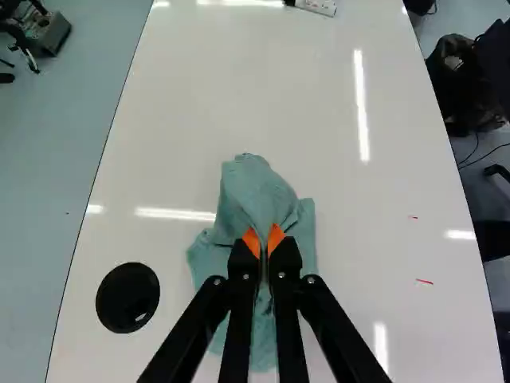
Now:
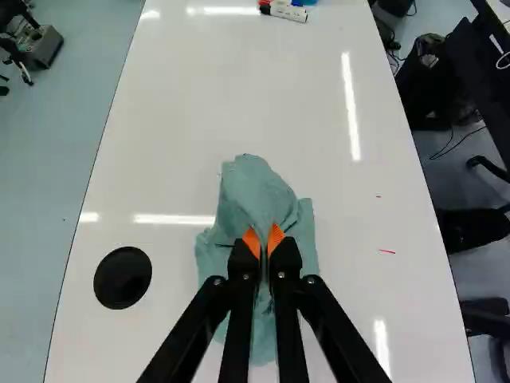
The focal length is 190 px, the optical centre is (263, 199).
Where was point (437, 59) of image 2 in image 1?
[461, 62]
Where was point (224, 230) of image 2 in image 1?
moved
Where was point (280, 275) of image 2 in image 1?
on the gripper
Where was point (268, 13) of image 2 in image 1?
[292, 4]
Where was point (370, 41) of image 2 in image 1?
[403, 40]
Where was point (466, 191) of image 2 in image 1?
[482, 202]
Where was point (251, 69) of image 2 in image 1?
[271, 66]
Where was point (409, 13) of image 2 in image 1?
[429, 12]
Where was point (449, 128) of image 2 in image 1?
[466, 133]
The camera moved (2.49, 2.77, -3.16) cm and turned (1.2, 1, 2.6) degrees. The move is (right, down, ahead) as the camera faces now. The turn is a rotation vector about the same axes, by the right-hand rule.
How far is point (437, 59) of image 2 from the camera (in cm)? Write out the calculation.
Match in image 1: (461, 62)
Lens distortion: too large to triangulate
Depth ~ 91.7 cm
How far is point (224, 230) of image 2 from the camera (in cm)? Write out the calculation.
Match in image 1: it moved, so can't triangulate
Depth ~ 19.6 cm
